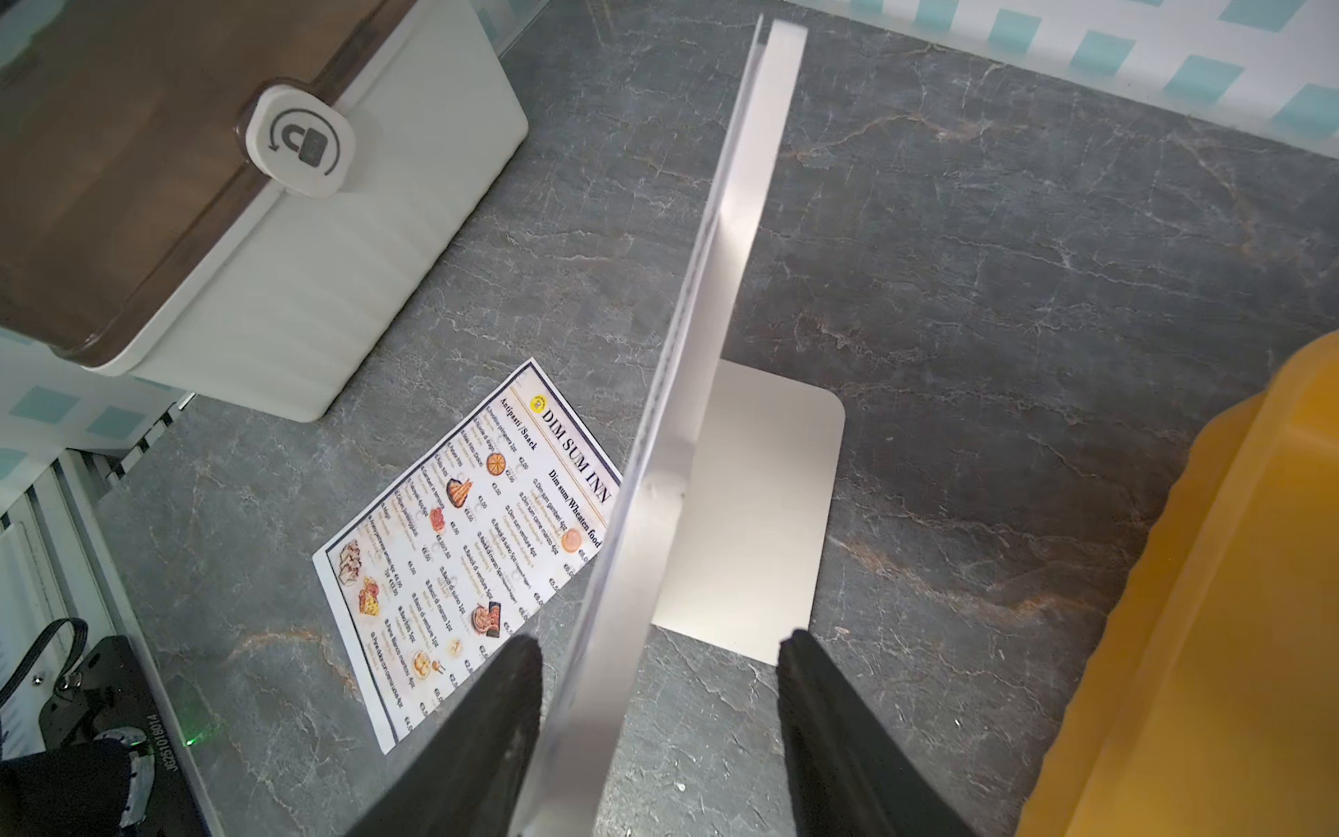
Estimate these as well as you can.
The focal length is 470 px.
(1) Next, the distance between the paper at [467, 545] and the yellow tray at [1197, 742]. I need it in millimetres. Digits only.
Solution: 384
(2) What's your best estimate of how long the paper is (millimetres)? Digits only.
Solution: 210
